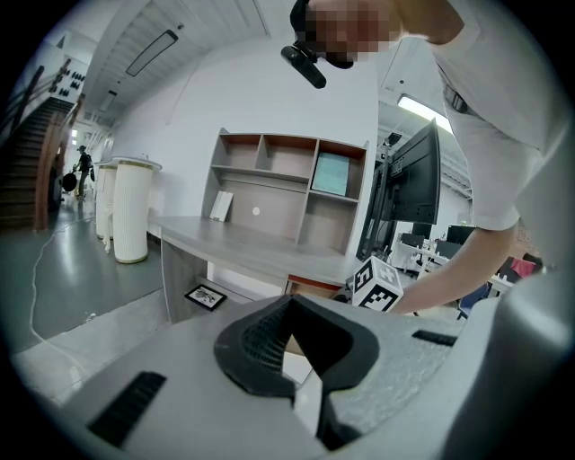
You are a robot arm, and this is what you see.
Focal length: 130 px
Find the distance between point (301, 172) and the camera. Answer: 0.769 m
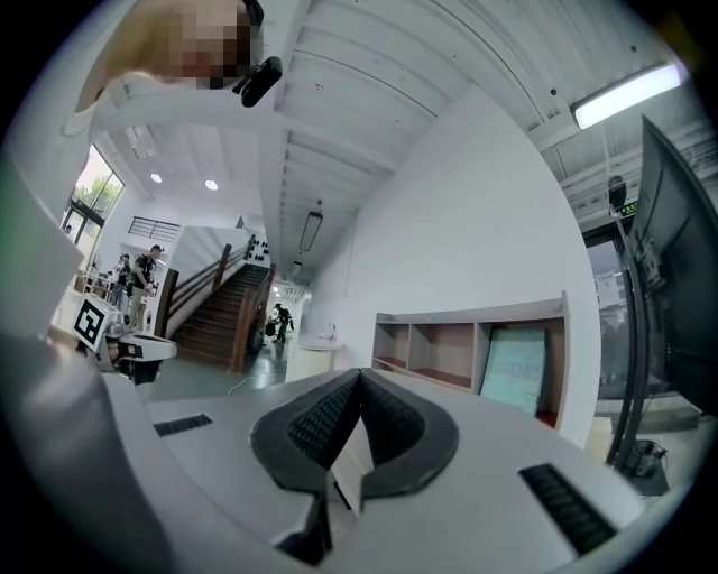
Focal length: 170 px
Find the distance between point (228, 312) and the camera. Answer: 3.038 m
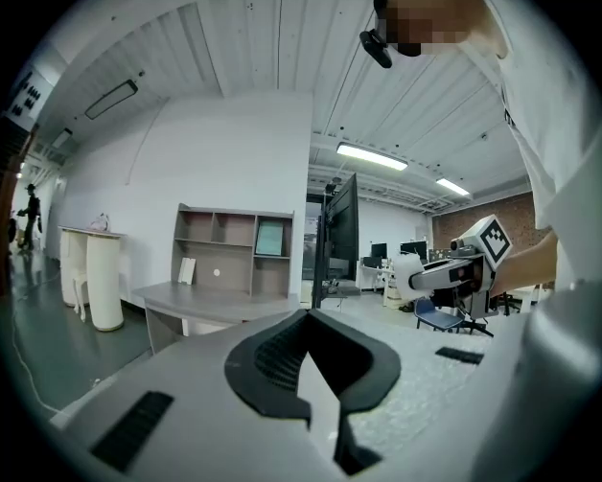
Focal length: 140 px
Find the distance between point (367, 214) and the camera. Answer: 3.830 m
